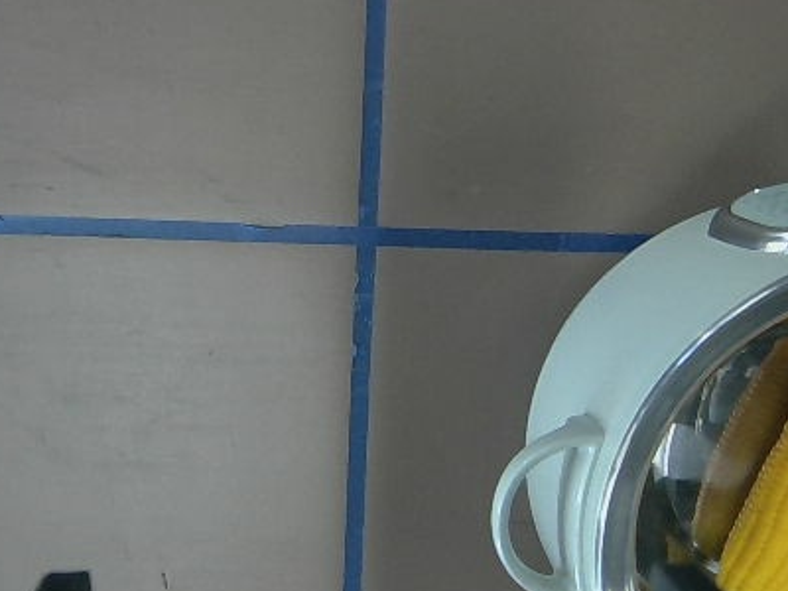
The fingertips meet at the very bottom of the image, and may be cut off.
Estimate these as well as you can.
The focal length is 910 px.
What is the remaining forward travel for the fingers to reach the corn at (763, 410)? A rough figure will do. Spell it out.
Twenty-six centimetres.
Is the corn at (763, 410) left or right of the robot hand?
Right.
